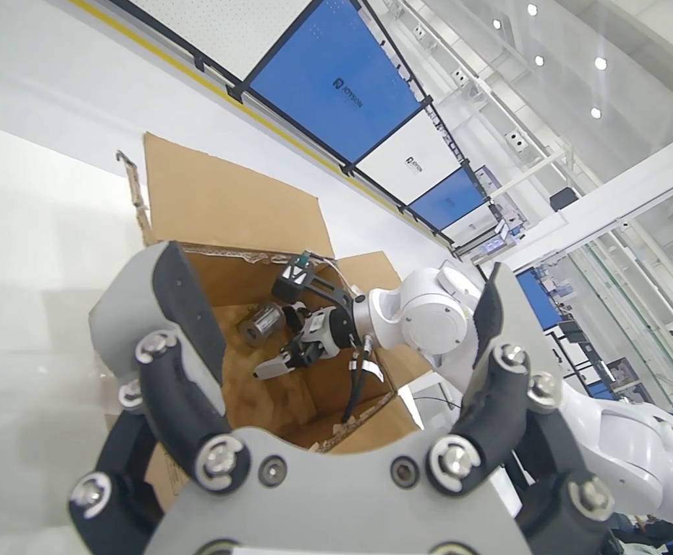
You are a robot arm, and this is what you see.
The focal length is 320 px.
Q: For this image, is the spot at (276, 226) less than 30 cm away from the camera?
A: no
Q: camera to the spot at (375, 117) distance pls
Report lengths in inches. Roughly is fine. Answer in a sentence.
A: The spot at (375, 117) has a depth from the camera of 111 in.
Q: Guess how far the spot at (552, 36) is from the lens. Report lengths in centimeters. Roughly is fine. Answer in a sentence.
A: From where the picture was taken, the spot at (552, 36) is about 459 cm away.
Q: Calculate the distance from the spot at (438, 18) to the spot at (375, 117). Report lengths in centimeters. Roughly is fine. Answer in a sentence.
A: The straight-line distance between the spot at (438, 18) and the spot at (375, 117) is 429 cm.
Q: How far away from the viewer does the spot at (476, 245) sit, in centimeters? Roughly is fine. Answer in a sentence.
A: Along the camera's viewing axis, the spot at (476, 245) is 543 cm out.
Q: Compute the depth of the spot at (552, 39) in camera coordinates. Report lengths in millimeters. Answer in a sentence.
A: The distance between the lens and the spot at (552, 39) is 4608 mm.
